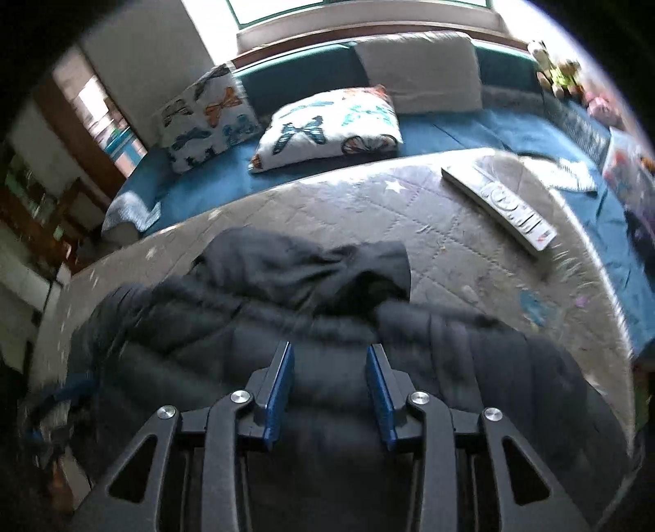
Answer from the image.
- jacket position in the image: (287, 295)
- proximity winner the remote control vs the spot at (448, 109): The remote control
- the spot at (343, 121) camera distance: 78.7 cm
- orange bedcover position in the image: Not in this picture
